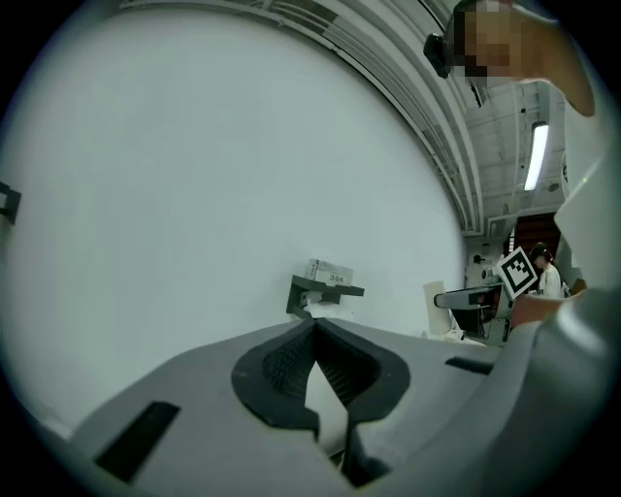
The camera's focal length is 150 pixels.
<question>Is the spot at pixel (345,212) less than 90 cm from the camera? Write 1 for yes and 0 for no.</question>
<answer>1</answer>
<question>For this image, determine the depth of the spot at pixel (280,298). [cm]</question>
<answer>34.4 cm from the camera.</answer>
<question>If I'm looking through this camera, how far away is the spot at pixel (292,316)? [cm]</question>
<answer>About 35.7 cm.</answer>
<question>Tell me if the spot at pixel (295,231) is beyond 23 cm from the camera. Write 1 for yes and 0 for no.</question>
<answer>1</answer>
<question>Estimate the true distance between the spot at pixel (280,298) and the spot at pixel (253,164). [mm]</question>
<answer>About 342 mm.</answer>
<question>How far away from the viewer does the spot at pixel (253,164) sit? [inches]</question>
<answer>The spot at pixel (253,164) sits about 12.8 in away.</answer>
